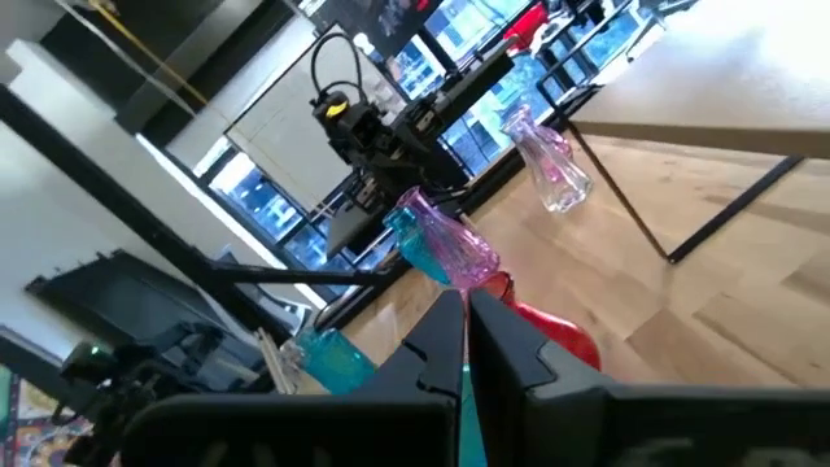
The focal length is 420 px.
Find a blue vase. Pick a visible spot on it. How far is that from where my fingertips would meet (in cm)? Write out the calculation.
Where the fingertips would meet: at (465, 306), depth ≈ 10.9 cm
Blue vase: at (402, 221), depth ≈ 57.4 cm
Ahead = object depth - fingertip depth = 57.4 - 10.9 = 46.5 cm
Right of the fingertips ≈ -4.1 cm
Down from the fingertips ≈ -3.7 cm
Distance = √(ahead² + right² + down²) = √(46.5² + (-4.1)² + (-3.7)²) = 46.8 cm
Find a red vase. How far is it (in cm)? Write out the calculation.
Pixel: (560, 330)
Edges: (490, 277), (599, 358)
Size in pixels = √((599 - 490)² + (358 - 277)²) = 136 px
Actual size ≈ 9.9 cm
Distance = focal length × actual size / size in pixels = 420 × 9.9 / 136 = 30.6 cm
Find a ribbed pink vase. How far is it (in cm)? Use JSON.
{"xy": [464, 254], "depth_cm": 53.3}
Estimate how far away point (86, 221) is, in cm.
324.6
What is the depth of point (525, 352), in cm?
7.0
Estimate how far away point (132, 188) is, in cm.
331.7
